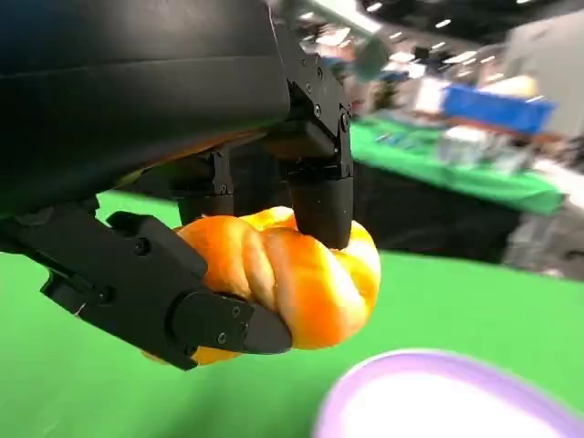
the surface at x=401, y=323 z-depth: 338 millimetres
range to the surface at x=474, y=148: 808 millimetres
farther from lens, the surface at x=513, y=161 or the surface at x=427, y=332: The surface at x=513, y=161
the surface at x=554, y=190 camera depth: 765 millimetres
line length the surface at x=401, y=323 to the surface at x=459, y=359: 81 millimetres
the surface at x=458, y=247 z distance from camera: 826 millimetres
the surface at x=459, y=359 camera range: 260 millimetres
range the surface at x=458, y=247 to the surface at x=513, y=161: 234 millimetres
